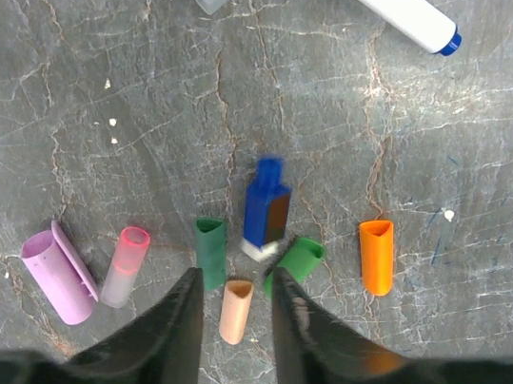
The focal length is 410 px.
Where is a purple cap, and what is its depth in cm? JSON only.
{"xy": [49, 256], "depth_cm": 16.5}
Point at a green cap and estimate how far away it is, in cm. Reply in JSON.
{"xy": [209, 226], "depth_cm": 16.8}
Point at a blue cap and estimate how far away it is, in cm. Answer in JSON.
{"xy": [453, 46], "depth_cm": 12.0}
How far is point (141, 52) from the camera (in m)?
0.138
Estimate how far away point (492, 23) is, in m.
0.123
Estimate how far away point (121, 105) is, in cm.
14.8
